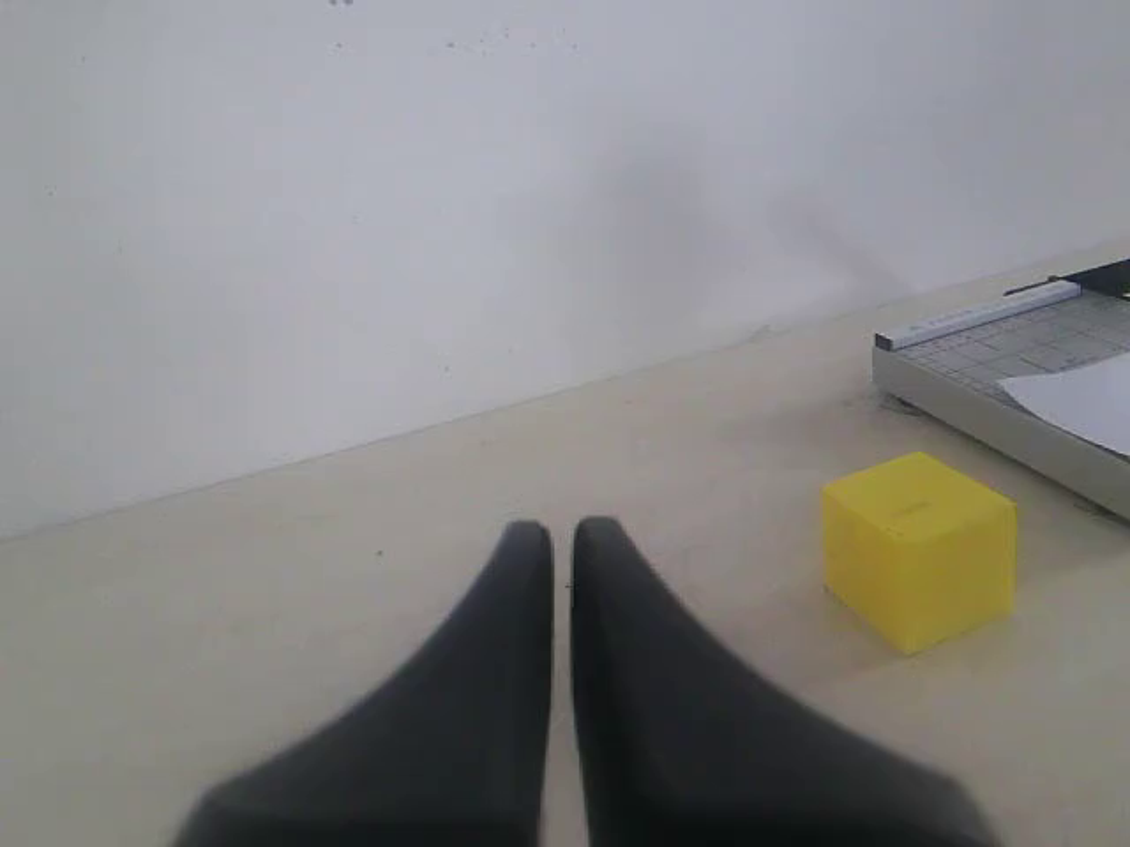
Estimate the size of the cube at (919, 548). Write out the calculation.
Real size ≈ 9.6 cm
Endpoints: (919, 452), (919, 652)
Size in the image = 652 − 452 = 200 px
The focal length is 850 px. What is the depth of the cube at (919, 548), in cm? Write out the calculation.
Depth = focal length × real size ÷ size in the image = 850 × 9.6 ÷ 200 = 40.8 cm
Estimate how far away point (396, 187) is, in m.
0.623
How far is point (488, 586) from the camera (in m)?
0.095
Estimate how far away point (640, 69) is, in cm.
63.9
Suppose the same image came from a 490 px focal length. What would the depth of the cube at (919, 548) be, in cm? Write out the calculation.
Depth = focal length × real size ÷ size in the image = 490 × 9.6 ÷ 200 = 23.5 cm
